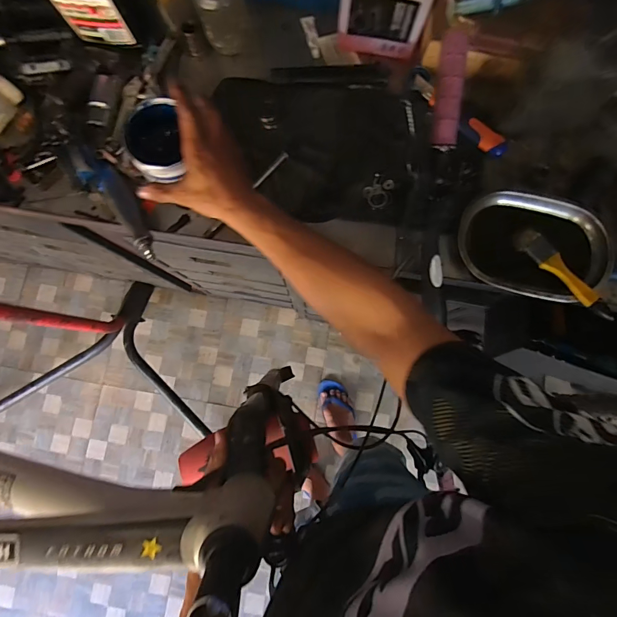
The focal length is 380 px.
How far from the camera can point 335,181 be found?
1.956 feet

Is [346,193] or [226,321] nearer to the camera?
[346,193]

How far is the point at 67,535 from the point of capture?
1.053 ft

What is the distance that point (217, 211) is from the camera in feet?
1.528

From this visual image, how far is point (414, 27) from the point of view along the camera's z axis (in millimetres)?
550

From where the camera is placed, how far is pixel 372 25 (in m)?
0.562

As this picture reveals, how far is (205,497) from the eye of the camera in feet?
1.150

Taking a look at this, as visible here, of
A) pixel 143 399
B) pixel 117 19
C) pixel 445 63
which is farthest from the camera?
pixel 143 399

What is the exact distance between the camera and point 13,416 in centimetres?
135.2

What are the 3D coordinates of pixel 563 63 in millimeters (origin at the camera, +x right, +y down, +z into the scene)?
(298, -287, 447)

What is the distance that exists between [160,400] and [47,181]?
96.3 centimetres

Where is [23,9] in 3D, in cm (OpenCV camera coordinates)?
(-42.8, -44.8, 57.2)

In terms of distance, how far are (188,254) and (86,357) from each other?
0.749 meters

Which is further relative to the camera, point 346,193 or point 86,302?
point 86,302

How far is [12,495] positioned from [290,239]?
1.396 ft

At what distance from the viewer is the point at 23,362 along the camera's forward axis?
4.599 feet

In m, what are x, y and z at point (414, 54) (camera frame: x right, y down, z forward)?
(0.167, -0.400, 0.599)

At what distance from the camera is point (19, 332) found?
1394 millimetres

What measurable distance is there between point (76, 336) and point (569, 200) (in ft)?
5.009

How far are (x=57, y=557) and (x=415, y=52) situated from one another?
768mm

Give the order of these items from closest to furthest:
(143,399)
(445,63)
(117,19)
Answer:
(445,63) → (117,19) → (143,399)

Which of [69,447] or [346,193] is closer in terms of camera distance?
[346,193]

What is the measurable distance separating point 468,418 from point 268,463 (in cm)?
25.2
